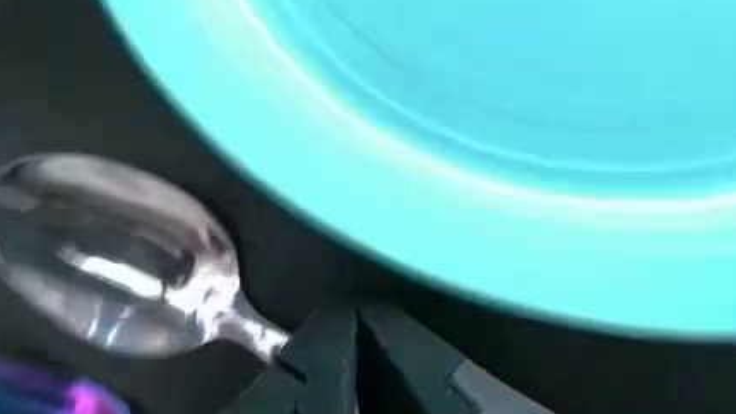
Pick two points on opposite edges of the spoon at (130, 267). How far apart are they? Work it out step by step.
True span: about 4.4 cm
Endpoints: (92, 345), (172, 185)
Apparent span = sqrt((172 - 92)^2 + (345 - 185)^2) = 179 px
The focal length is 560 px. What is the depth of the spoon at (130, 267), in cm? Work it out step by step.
Depth = focal length * true span / apparent span = 560 * 4.4 / 179 = 13.8 cm
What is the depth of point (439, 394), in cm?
6.5
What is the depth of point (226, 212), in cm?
13.1
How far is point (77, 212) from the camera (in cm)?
13.5
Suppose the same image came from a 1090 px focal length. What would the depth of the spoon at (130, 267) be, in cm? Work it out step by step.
Depth = focal length * true span / apparent span = 1090 * 4.4 / 179 = 26.8 cm
